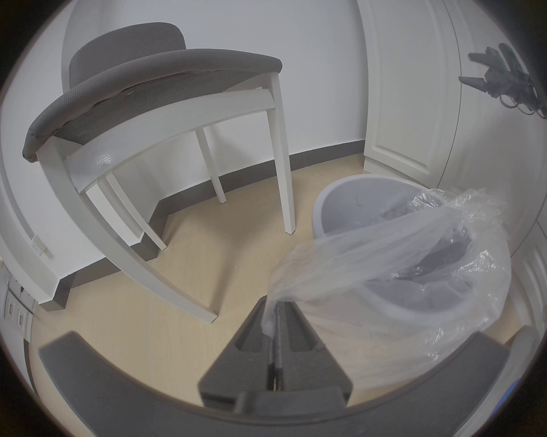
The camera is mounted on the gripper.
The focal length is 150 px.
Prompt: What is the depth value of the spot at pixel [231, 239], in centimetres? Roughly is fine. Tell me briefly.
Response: Maybe 48 centimetres.

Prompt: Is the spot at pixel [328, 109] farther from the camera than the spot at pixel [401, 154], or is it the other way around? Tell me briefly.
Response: The spot at pixel [328, 109] is the more distant one.

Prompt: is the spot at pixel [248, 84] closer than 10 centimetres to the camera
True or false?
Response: False

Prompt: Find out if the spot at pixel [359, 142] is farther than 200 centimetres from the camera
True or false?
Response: False

